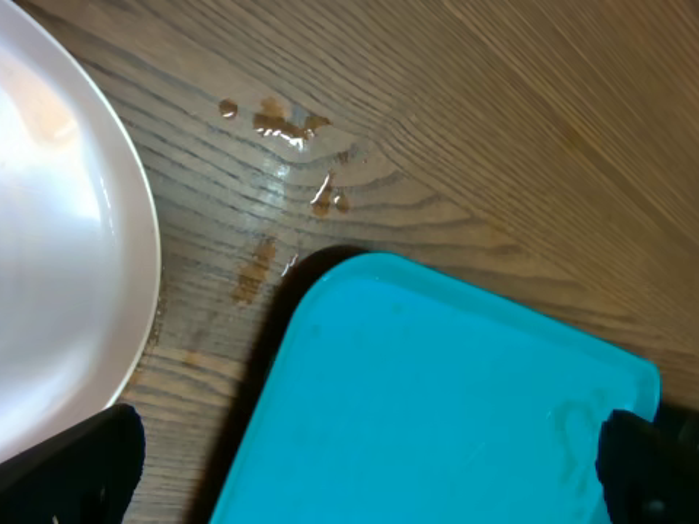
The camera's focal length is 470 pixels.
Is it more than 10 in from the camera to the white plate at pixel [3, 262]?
No.
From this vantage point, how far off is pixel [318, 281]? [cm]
Roughly 22.8 cm from the viewpoint.
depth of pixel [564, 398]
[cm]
Approximately 37.8 cm.
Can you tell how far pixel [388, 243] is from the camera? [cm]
Around 26.0 cm.
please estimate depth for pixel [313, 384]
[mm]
About 250 mm.
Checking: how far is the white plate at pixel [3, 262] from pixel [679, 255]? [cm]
51.2 cm or so.
